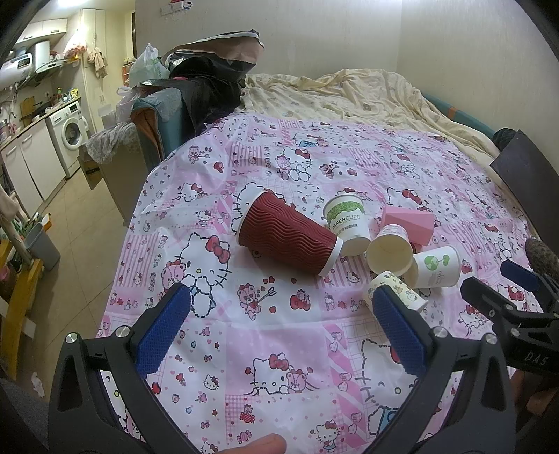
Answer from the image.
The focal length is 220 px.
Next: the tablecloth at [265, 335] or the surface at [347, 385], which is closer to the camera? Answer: the surface at [347, 385]
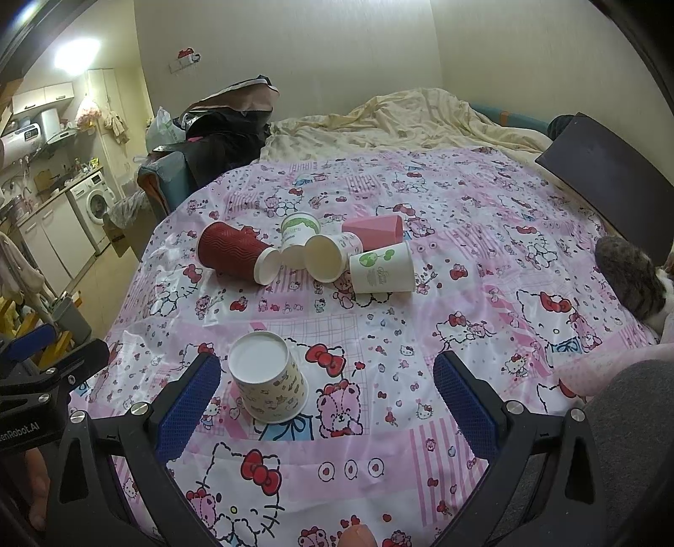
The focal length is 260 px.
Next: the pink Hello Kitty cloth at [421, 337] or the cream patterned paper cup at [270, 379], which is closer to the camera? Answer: the cream patterned paper cup
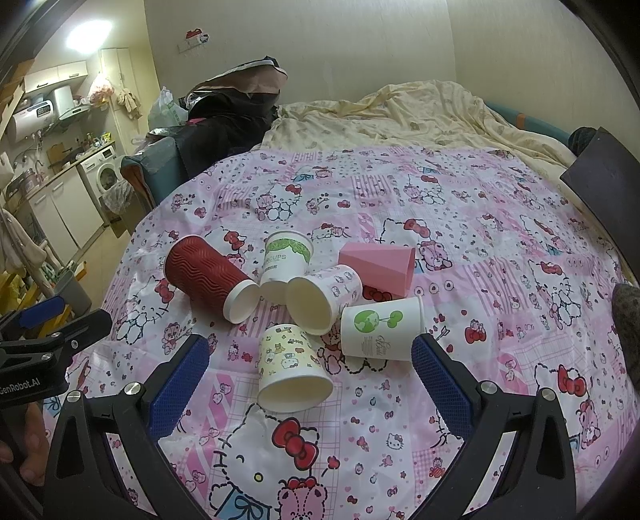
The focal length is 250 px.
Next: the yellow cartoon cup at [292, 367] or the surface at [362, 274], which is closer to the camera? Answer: the yellow cartoon cup at [292, 367]
